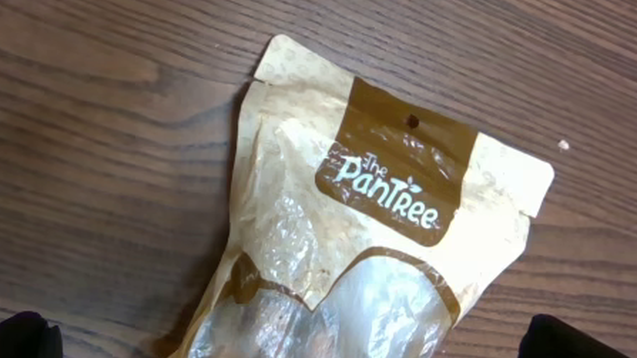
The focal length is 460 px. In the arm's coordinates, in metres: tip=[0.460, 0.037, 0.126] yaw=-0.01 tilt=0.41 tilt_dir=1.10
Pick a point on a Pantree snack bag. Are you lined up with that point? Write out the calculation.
Pantree snack bag: at (384, 198)
Going straight down, the gripper lands at: (219, 222)
Offset right in the picture ≈ 0.072 m
Offset up in the picture ≈ 0.014 m
Picture right, in the arm's axes = (cos(yaw), sin(yaw)) = (cos(-0.01), sin(-0.01)) = (1.000, -0.010)
Picture up, in the arm's axes = (-sin(yaw), cos(yaw)) = (0.010, 1.000)
Move = offset right · picture right + offset up · picture up = 0.072 · (1.000, -0.010) + 0.014 · (0.010, 1.000) = (0.072, 0.013) m
Goal = tip + move = (0.460, 0.037) + (0.072, 0.013) = (0.532, 0.050) m
Length of the move = √(0.072² + 0.013²) = 0.073 m
Lined up (within 0.02 m)? 0.073 ≥ 0.02, so no
